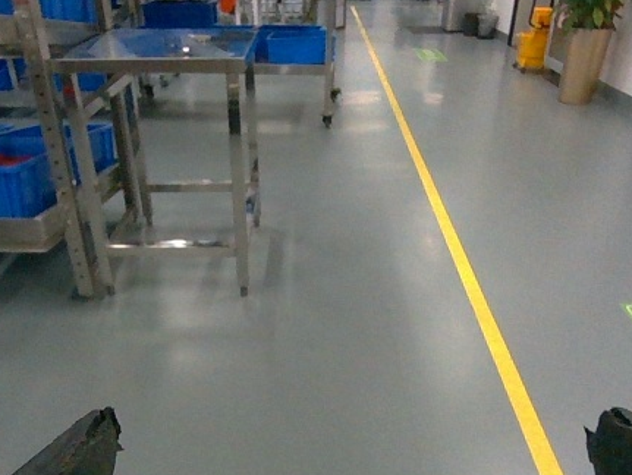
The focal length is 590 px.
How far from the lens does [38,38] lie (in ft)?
5.326

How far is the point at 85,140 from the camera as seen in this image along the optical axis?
1789 millimetres

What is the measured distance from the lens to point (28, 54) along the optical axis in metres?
1.618

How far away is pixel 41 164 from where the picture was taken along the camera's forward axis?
6.005ft

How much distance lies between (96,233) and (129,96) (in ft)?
2.153

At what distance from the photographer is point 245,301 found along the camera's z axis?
2.008 metres

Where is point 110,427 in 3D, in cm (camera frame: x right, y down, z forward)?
(-3.4, 3.2, 9.5)

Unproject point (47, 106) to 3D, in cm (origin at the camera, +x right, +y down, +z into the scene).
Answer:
(-76.0, -37.1, 168.2)

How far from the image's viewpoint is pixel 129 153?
7.877 ft

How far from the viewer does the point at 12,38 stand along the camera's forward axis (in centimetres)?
156.5

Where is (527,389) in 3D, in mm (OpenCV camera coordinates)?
(585, 422, 1619)

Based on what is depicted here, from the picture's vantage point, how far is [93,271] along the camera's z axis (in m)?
1.983

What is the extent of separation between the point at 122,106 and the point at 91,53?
550 mm

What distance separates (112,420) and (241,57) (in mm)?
1701

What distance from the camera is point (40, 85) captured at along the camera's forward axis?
165.0cm
